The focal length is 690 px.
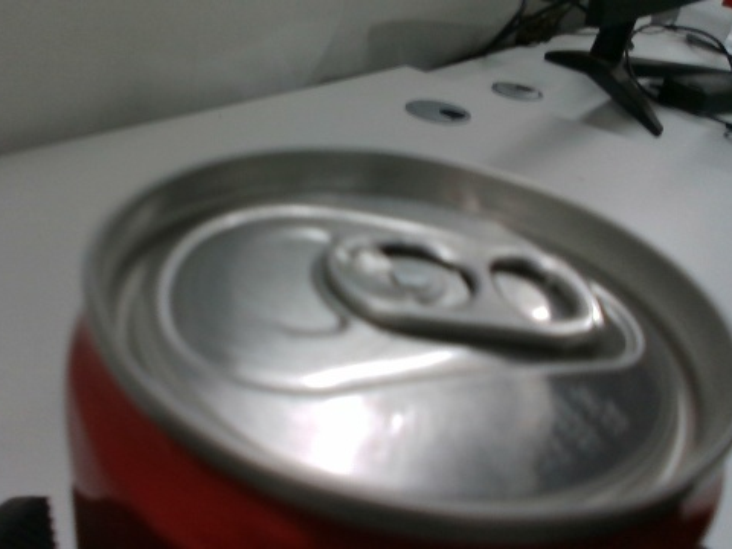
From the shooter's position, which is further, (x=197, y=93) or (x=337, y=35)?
(x=337, y=35)

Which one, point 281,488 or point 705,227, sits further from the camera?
point 705,227

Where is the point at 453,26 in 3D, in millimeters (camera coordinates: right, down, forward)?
(97, -275, 778)

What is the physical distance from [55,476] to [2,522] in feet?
0.394

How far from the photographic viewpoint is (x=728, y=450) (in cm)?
26.5

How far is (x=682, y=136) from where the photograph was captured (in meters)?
0.628

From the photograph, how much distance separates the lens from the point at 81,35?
40.5 cm

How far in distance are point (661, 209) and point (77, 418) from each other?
407 mm

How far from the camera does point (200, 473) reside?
207 mm

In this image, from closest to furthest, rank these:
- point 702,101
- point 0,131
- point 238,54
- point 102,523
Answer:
point 102,523 → point 0,131 → point 238,54 → point 702,101

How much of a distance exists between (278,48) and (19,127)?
0.791 ft

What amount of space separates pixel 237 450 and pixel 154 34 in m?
0.339

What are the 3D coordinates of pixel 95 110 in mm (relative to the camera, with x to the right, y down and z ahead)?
(-172, -105, 434)

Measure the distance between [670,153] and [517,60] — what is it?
245mm

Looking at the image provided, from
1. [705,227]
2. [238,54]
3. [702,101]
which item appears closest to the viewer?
[705,227]

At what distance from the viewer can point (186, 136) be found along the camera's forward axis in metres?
0.448

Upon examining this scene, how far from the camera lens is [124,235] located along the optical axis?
29.8 centimetres

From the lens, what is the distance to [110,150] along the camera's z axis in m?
0.403

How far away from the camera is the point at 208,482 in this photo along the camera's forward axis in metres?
0.206

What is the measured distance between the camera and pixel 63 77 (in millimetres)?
405

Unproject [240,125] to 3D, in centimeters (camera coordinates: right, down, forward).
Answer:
(-9.0, -10.6, 48.9)

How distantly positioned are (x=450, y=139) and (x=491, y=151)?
0.109ft

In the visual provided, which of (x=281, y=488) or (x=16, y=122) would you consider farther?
(x=16, y=122)
